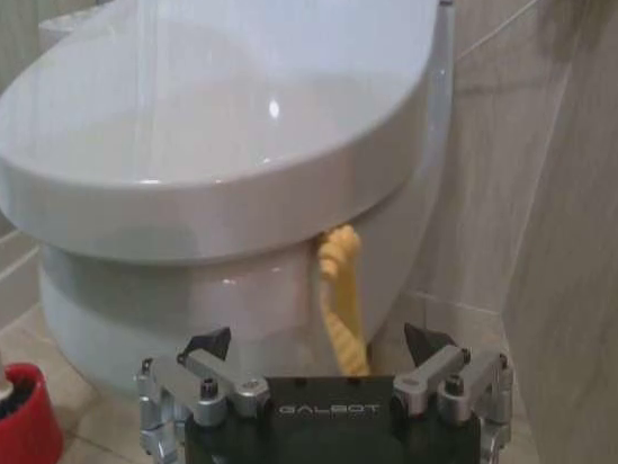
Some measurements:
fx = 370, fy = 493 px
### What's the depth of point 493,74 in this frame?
75.1 cm

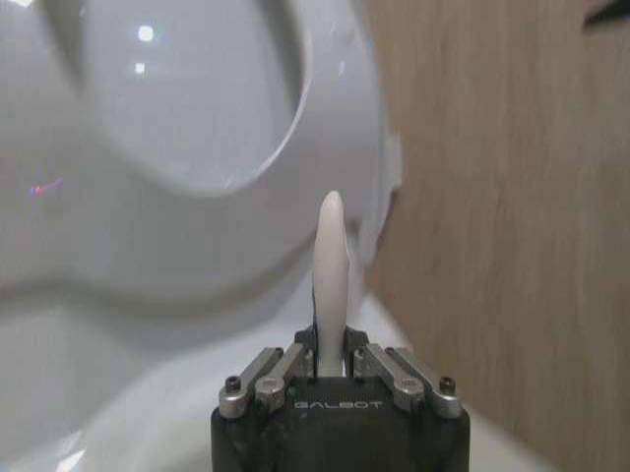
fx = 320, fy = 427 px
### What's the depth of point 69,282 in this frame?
19.9 cm

